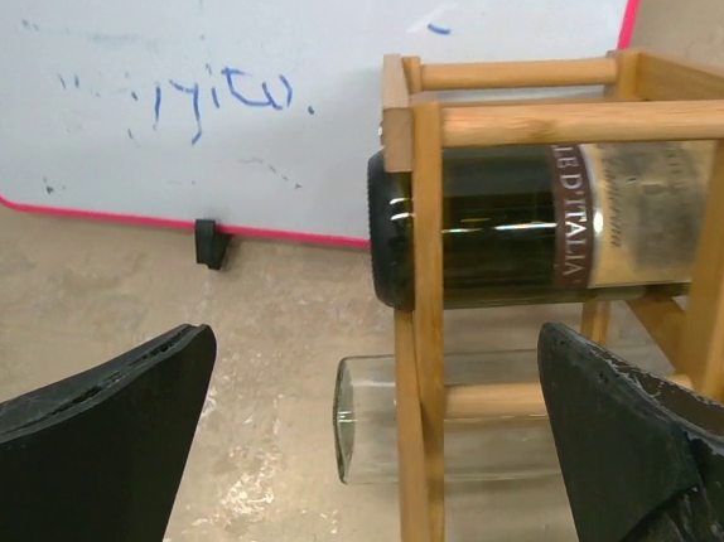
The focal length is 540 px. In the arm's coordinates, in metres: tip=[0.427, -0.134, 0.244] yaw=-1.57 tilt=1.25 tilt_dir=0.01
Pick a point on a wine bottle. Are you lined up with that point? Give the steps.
Wine bottle: at (573, 219)
Going straight down, the gripper lands at: (390, 423)
Gap right in the image ~ 0.072 m
Gap up in the image ~ 0.055 m
Image right, in the arm's axes = (cos(yaw), sin(yaw)) = (cos(-1.57), sin(-1.57)) = (0.001, -1.000)
Image up, in the arm's axes = (-sin(yaw), cos(yaw)) = (1.000, 0.001)
Move = gap right * image right + gap up * image up = 0.072 * (0.001, -1.000) + 0.055 * (1.000, 0.001) = (0.055, -0.072) m
Target = tip + move = (0.427, -0.134) + (0.055, -0.072) = (0.482, -0.206) m
Length of the move = sqrt(0.055**2 + (-0.072)**2) = 0.091 m
Lined up (within 0.02 m)? 0.091 >= 0.02, so no
